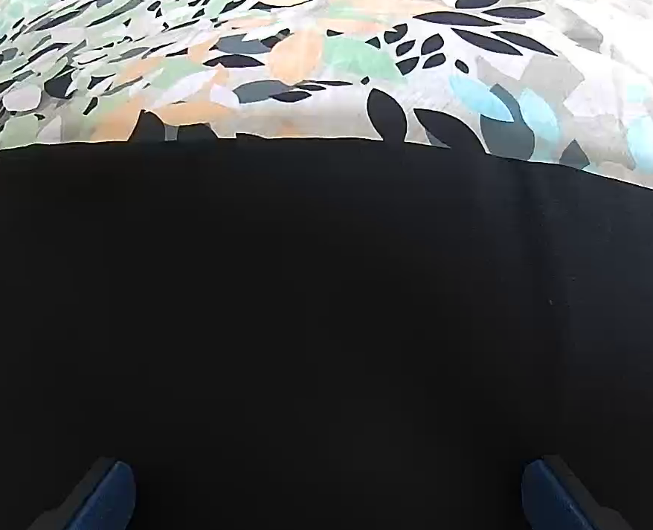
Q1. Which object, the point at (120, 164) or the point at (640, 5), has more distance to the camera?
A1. the point at (640, 5)

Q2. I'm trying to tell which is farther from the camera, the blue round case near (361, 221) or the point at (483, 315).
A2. I can't spot any blue round case.

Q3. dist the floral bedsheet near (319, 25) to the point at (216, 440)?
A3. 8.5 in

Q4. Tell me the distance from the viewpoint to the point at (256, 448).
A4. 4.2 in

